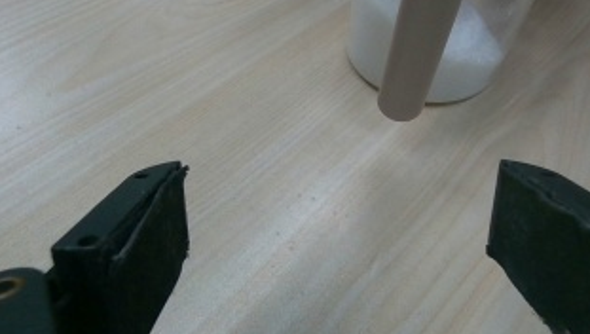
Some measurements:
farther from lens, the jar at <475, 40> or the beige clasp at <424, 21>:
the jar
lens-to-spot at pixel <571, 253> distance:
69mm
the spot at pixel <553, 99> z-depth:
201mm
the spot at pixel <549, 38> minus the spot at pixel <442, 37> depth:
101mm
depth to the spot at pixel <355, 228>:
158mm
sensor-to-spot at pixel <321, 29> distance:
232mm
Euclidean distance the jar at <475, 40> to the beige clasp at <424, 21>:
53mm
